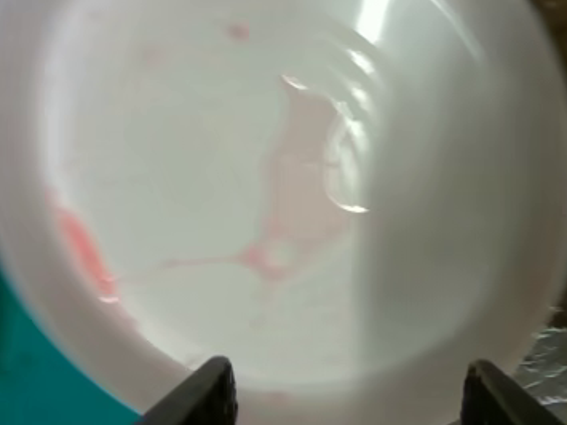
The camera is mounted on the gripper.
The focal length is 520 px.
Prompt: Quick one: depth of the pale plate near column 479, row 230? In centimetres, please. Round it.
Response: Somewhere near 15cm.

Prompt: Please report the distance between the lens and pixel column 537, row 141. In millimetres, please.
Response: 130mm or so.

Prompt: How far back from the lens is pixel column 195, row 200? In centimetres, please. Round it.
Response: It's 18cm away.

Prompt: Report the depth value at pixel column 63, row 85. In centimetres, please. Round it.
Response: About 17cm from the camera.

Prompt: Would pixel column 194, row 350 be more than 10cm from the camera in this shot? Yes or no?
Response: yes

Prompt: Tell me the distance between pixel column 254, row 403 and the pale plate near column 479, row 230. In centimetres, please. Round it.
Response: Straight line: 10cm.

